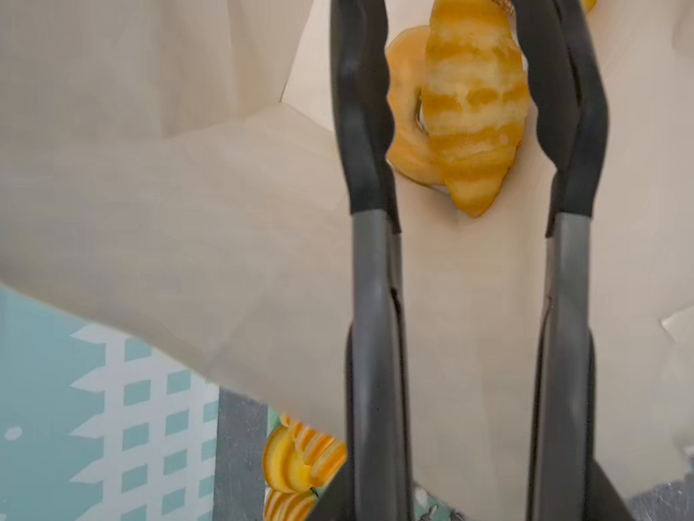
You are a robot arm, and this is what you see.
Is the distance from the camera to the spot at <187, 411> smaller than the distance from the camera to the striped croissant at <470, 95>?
nope
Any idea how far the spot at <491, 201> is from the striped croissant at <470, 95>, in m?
roughly 0.067 meters
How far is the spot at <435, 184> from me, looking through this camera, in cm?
roughly 31.3 centimeters
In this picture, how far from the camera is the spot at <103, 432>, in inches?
roughly 27.5 inches
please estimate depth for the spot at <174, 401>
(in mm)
roughly 745 millimeters
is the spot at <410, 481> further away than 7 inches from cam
nope
